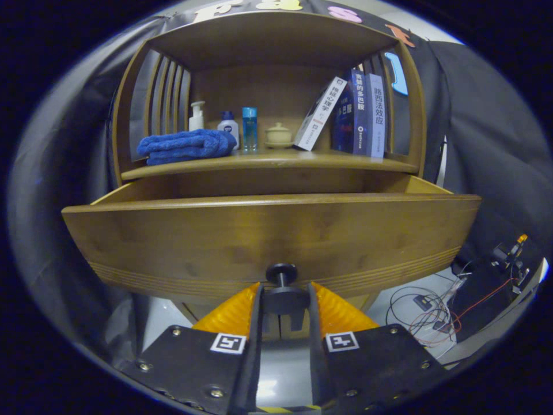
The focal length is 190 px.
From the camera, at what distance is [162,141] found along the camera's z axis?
0.28 metres

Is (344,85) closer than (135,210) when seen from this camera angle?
No

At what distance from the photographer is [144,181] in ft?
0.92

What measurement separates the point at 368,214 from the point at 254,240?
0.09 metres

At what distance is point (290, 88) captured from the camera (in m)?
0.51

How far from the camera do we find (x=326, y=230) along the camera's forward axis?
0.13m

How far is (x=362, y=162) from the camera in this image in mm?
268

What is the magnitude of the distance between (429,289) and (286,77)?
90.5cm

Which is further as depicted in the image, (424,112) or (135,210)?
(424,112)

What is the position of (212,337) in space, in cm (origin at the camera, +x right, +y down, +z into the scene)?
(-3.0, 6.6, 6.1)

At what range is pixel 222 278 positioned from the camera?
14.5cm

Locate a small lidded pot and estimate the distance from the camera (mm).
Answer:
[279,134], 472 mm

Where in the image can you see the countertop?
(272, 163)

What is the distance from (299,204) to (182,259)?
0.11m

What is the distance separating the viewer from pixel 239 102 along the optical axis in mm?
521

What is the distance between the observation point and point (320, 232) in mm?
132

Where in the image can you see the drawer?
(272, 236)

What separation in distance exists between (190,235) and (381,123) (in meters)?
0.45

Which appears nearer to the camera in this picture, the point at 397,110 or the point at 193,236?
the point at 193,236

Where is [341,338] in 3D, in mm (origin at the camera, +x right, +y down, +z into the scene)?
(27, 65, 59)

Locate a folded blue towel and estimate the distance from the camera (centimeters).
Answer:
(185, 145), 28.7 centimeters
